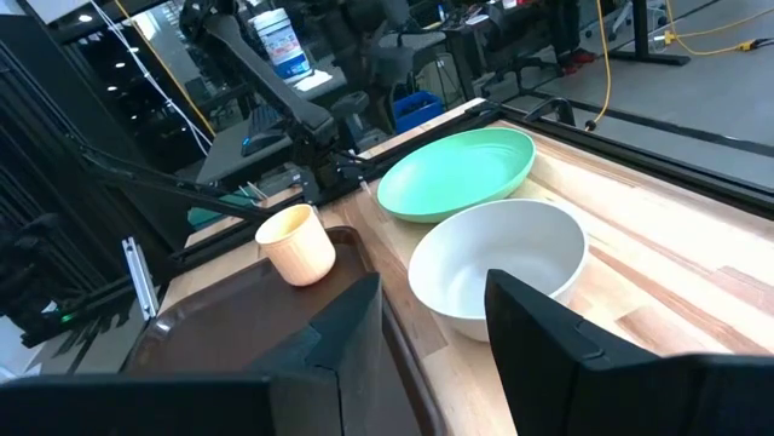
Q: the big tan cup at column 292, row 236 how wide
A) 0.080m B) 0.044m
A: A
Q: Which sits in front relative to the camera, the dark brown tray at column 219, row 328 or the plain white bowl at column 517, row 236?
A) the dark brown tray B) the plain white bowl
A: B
Q: How far back from the lens is the big tan cup at column 292, row 236?
A) 1.083m B) 0.739m C) 0.504m
A: C
